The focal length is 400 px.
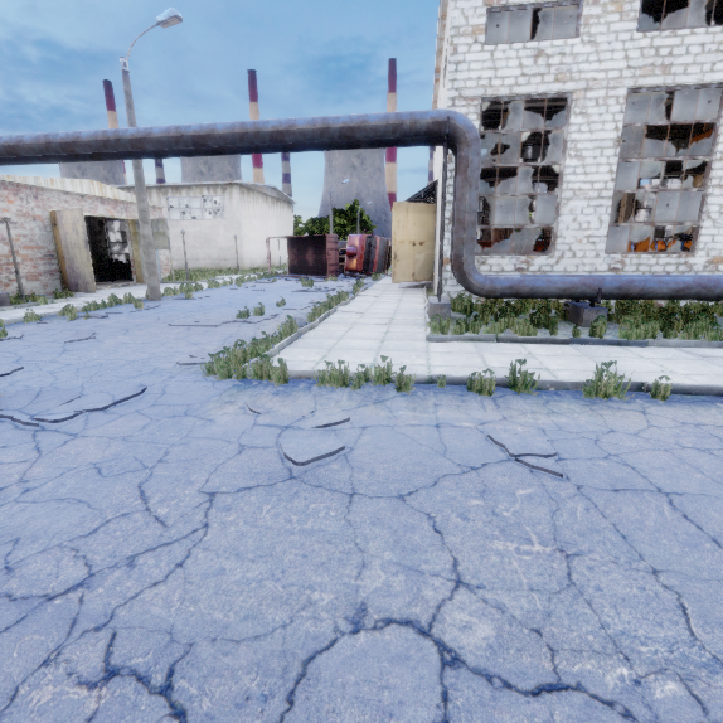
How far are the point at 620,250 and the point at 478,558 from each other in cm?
1934

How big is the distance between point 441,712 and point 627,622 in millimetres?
1193

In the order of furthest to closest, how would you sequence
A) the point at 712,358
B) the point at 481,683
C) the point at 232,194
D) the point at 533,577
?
the point at 232,194
the point at 712,358
the point at 533,577
the point at 481,683

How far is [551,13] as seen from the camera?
640 inches

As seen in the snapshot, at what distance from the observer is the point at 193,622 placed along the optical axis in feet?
7.35

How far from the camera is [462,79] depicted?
1331cm

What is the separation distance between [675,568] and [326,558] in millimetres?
2244

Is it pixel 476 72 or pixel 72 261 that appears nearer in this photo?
pixel 476 72

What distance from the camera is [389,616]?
2284 millimetres

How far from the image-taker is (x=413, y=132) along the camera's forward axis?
1008 cm

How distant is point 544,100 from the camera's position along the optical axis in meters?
13.8

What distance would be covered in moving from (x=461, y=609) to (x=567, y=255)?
48.0 feet

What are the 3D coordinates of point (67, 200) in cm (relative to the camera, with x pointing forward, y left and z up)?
(2012, 1492, 816)

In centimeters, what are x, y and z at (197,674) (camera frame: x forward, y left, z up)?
(197, 80, -152)

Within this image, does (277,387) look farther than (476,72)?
No

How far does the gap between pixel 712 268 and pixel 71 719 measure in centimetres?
1841

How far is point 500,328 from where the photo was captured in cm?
988

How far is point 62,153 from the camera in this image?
1156 cm

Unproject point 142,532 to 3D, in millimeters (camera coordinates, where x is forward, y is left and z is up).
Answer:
(2958, 1604, -1250)

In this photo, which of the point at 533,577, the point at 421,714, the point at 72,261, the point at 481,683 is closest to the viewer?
the point at 421,714

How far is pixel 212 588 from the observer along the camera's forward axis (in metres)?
2.46

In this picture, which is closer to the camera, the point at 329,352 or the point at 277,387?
the point at 277,387

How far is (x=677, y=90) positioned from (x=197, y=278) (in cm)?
2662
